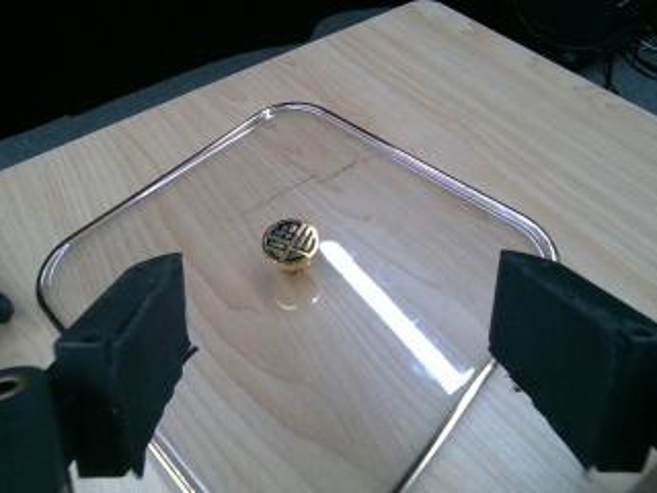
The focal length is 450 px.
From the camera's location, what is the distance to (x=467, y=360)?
0.244 meters

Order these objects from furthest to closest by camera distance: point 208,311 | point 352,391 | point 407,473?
point 208,311
point 352,391
point 407,473

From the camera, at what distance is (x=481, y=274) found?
0.908ft

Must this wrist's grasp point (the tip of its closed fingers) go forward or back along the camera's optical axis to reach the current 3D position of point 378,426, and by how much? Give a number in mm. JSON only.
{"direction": "forward", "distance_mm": 110}

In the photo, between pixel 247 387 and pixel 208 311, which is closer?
pixel 247 387

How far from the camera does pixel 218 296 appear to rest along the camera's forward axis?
26.4cm

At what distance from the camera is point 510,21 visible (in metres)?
1.427

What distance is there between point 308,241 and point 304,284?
0.100 ft

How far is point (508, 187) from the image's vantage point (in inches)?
12.55

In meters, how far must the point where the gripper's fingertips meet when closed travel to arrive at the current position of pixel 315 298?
0.154

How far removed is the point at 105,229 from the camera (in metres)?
0.294

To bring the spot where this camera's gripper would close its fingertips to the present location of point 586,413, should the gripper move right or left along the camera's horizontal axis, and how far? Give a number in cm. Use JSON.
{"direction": "right", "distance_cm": 4.0}

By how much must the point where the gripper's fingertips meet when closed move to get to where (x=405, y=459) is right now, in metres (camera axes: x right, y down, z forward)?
(0.035, 0.093, 0.101)

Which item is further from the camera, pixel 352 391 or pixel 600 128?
pixel 600 128

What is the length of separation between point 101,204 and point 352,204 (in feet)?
0.586

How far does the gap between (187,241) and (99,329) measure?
23.1cm

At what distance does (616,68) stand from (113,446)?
1.853 m

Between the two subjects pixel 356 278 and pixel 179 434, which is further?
pixel 356 278

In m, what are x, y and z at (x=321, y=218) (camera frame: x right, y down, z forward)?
(-0.005, -0.019, 0.301)

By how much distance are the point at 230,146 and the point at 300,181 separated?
6.8 centimetres

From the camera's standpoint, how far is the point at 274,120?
36.3cm

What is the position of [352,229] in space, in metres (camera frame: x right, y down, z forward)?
(0.015, -0.012, 0.297)

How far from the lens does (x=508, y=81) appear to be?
0.393 m

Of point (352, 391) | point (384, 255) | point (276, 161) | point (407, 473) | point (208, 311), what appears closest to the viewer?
point (407, 473)

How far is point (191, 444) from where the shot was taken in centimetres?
21.5

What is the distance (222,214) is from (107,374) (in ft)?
0.813

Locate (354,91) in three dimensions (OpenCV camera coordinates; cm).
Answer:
(2.2, -13.3, 38.6)
